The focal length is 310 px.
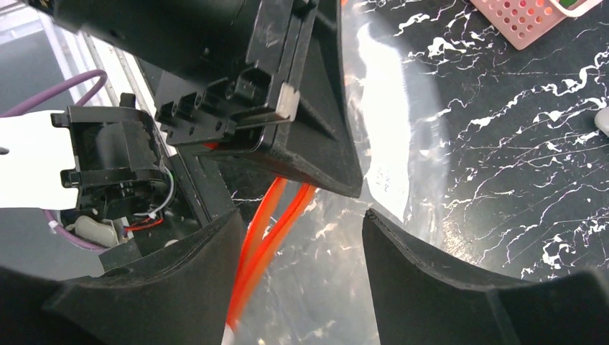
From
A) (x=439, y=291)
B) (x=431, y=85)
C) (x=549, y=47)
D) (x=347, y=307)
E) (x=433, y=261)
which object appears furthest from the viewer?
(x=549, y=47)

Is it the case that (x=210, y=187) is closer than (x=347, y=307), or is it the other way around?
(x=347, y=307)

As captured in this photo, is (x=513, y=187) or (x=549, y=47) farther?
(x=549, y=47)

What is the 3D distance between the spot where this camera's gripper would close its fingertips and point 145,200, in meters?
0.177

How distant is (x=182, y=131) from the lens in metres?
0.118

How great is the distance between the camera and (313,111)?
12.5 centimetres

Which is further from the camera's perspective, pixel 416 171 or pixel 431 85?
pixel 431 85

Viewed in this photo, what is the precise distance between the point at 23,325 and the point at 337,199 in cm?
35.2

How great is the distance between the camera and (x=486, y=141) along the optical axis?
1.364 feet

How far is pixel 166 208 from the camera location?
361mm

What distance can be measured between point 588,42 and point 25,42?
0.800 m

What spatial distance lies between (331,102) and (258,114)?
63mm

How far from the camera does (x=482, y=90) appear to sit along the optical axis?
1.426ft

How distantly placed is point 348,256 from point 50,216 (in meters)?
0.343

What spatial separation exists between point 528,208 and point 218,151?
1.404ft

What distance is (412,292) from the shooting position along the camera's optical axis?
0.081 metres

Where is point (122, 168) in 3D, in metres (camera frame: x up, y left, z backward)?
(0.006, 0.142, -0.240)

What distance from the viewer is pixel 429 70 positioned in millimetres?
436

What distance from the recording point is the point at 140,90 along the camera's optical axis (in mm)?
401

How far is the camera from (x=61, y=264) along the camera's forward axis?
344 millimetres

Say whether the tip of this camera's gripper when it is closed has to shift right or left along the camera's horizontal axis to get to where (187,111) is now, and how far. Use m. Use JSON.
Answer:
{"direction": "left", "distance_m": 0.035}

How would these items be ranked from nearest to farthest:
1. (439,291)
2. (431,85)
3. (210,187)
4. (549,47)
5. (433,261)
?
(439,291)
(433,261)
(210,187)
(431,85)
(549,47)

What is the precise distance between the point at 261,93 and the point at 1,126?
22.8cm

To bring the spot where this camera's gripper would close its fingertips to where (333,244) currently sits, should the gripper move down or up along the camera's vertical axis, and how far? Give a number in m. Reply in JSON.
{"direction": "down", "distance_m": 0.064}

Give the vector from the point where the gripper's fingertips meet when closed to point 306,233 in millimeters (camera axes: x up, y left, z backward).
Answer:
(-51, -9, -221)

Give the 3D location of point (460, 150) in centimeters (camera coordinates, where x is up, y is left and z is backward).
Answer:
(3.3, -20.6, -41.0)

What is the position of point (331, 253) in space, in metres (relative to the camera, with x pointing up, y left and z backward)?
(-0.091, -0.031, -0.367)
